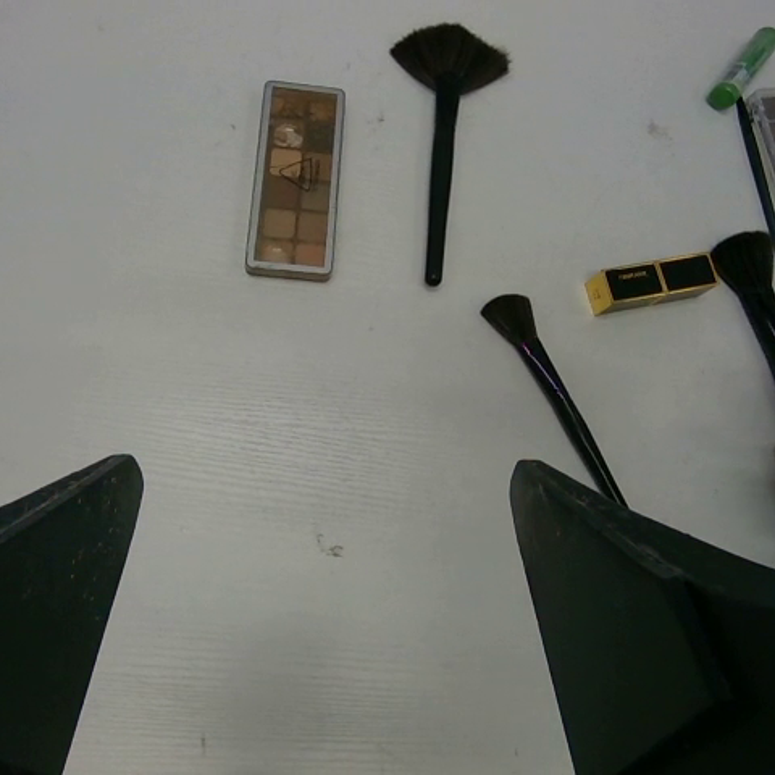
> If your gaze crosses the photo side to side and lands on the palette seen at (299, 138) earlier than the black fan-shaped bristle brush seen at (446, 57), which edge is it heading toward, left or right?
right
> To slide the green tube to the horizontal centre of the photo, which way should it move, right or left?
left
> Trimming the image from the top edge downward, which of the fan brush seen at (745, 259) or the green tube stays visible longer?
the fan brush
> If the black fan-shaped bristle brush seen at (446, 57) and the fan brush seen at (745, 259) got mixed up and traded places, where would the black fan-shaped bristle brush seen at (446, 57) sit relative to the fan brush seen at (745, 259) afterward, right or left?
right
> As seen from the camera, a string stretched from the gripper to the green tube would run in which direction, right or left?
right
> If the fan brush seen at (745, 259) were nudged toward the picture's centre line, which way would it travel, right or left?
left
